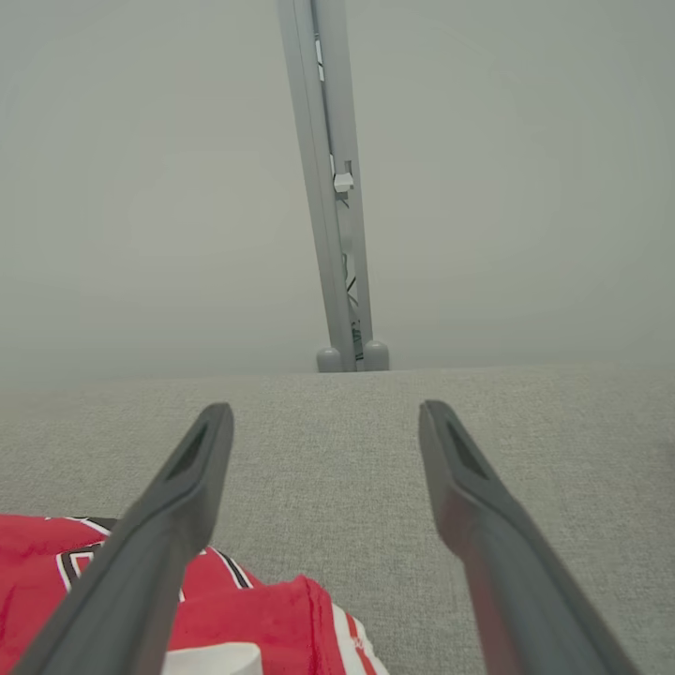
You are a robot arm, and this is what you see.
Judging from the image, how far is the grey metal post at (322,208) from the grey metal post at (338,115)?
0.112 metres

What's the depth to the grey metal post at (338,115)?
0.566 metres

